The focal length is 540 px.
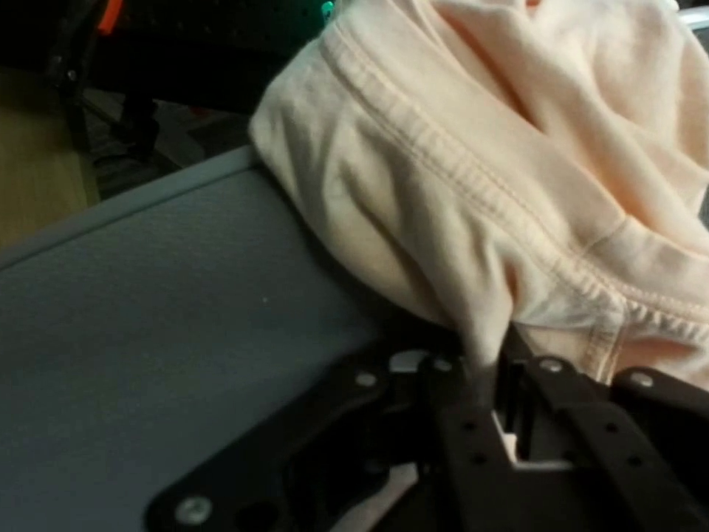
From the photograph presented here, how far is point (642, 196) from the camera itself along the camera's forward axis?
13.8 cm

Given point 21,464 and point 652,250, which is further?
point 21,464

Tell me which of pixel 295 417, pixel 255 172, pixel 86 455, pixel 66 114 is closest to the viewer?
pixel 295 417

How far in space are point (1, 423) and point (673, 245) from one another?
21.7 cm

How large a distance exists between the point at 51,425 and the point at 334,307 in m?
0.11

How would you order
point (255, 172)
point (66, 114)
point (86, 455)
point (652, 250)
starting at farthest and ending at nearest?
point (66, 114) → point (86, 455) → point (255, 172) → point (652, 250)

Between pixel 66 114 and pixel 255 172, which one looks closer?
pixel 255 172

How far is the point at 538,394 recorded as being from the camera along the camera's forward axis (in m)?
0.12

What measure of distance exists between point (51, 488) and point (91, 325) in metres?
0.07

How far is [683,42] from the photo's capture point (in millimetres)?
149

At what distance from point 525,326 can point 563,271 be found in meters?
0.02

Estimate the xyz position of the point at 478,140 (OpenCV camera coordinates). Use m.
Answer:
(0.032, -0.032, 0.138)

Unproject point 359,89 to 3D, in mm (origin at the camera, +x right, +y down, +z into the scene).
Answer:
(1, -46, 142)

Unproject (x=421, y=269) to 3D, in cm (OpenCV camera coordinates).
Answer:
(1.8, 0.1, 14.6)

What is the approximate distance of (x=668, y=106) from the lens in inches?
5.80

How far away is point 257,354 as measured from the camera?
0.18m

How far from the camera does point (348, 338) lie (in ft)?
0.58

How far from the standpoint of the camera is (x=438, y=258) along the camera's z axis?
13.7cm

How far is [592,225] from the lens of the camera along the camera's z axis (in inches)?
5.29

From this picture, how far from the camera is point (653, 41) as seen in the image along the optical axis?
0.487ft

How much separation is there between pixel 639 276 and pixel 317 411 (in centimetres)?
8.8

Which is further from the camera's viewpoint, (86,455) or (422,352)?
(86,455)

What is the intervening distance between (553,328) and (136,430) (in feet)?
0.47
